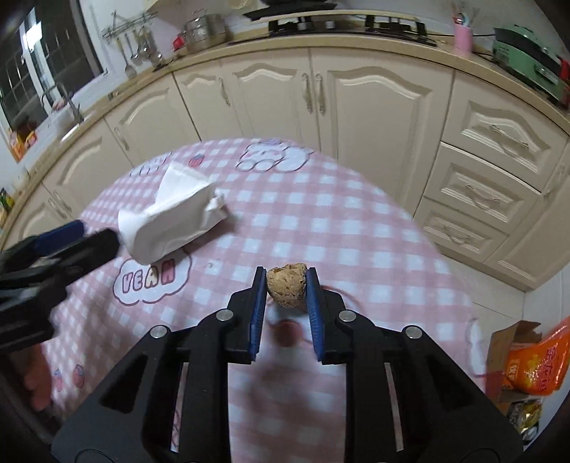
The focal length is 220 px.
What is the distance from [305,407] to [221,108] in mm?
1058

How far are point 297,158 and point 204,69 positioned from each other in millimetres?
868

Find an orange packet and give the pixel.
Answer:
[541,363]

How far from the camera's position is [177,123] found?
1.024 meters

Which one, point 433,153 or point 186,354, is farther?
point 433,153

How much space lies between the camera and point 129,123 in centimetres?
78.3

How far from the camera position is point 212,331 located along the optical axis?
0.070m

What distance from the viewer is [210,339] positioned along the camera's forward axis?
0.066 meters

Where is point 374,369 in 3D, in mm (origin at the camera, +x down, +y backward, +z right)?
(45, -51, 27)

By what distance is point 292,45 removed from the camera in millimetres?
495

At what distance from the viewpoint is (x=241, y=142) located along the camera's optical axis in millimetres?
260

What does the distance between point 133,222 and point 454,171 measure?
0.734 metres

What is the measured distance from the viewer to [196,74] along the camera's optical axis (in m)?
0.782

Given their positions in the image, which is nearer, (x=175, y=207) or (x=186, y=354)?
(x=186, y=354)

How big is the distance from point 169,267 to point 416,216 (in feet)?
2.720

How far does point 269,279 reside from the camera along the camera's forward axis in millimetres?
115

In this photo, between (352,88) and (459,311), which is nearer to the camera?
(459,311)

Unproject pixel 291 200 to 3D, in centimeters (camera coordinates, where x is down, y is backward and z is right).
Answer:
(-1.6, -18.3, 0.4)

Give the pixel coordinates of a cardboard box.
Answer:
(513,342)
